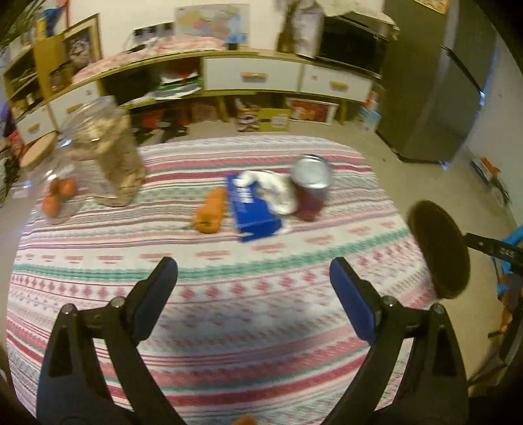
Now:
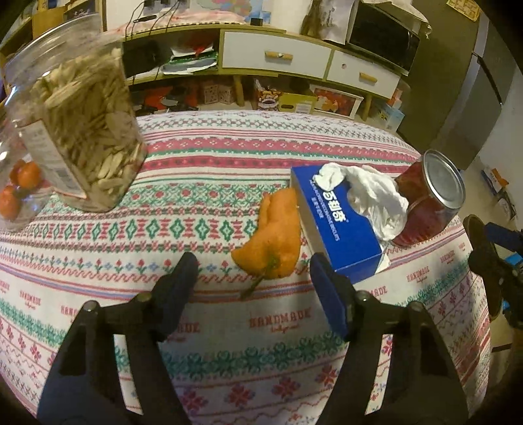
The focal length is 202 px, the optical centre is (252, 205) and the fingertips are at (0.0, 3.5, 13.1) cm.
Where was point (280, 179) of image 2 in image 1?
[223, 183]
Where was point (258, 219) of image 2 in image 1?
[206, 205]
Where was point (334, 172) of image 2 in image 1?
[249, 176]
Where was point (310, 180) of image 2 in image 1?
[233, 182]
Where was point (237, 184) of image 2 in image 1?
[198, 187]
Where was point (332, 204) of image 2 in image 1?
[245, 194]
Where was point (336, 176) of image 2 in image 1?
[246, 179]
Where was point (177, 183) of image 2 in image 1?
[164, 189]
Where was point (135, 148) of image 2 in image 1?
[140, 170]
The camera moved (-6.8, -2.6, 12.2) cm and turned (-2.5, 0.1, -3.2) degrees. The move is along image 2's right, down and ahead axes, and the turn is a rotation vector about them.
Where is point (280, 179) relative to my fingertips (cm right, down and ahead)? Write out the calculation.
In image 1: (223, 183)
Lens distortion: small
Corrected for the turn = (223, 183) rotated by (2.5, -0.1, 3.2) degrees = (224, 172)
Shift in x = 224 − 280 = -56 px
Pixels from centre = 224 − 252 = -28 px
Depth = (focal length × move right − pixels from centre × move ahead) ÷ shift = (202 × (-6.8) − (-28) × 12.2) ÷ (-56) = (-1373.6 − (-341.6)) ÷ (-56) = -1032 ÷ (-56) = 18.4 cm
Right of the camera = (x − centre x) × depth ÷ focal length = (280 − 252) × 18.4 ÷ 202 = 2.6 cm
Down from the camera = (y − centre y) × depth ÷ focal length = (179 − 205) × 18.4 ÷ 202 = -2.4 cm
Offset = (right, down, depth) − fingertips = (2.6, -2.4, 18.4) − (0.0, 3.5, 13.1) = (2.6, -5.9, 5.3) cm
Is that point where the fingertips would close? no
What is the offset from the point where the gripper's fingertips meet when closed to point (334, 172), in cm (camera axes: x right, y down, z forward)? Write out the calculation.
In image 1: (249, 176)
Lens distortion: too large to triangulate
Estimated depth ≈ 14.8 cm
Right of the camera ≈ 6.4 cm
Down from the camera ≈ -2.6 cm
Offset = (right, down, depth) − fingertips = (6.4, -2.6, 14.8) − (0.0, 3.5, 13.1) = (6.4, -6.1, 1.7) cm
Is that point where the fingertips would close? no
